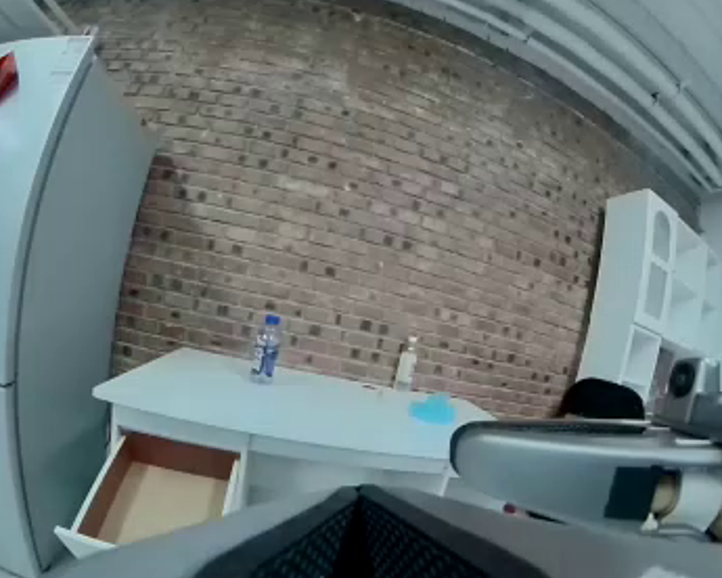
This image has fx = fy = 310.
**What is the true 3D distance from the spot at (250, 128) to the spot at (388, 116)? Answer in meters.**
0.562 m.

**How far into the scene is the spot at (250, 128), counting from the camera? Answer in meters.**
1.169 m.

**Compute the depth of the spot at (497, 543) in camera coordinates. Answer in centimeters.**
5.7 cm.

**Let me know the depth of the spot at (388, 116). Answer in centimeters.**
129.1 cm.

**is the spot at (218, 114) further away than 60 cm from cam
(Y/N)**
Y.

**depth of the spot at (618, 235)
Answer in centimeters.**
139.0 cm.

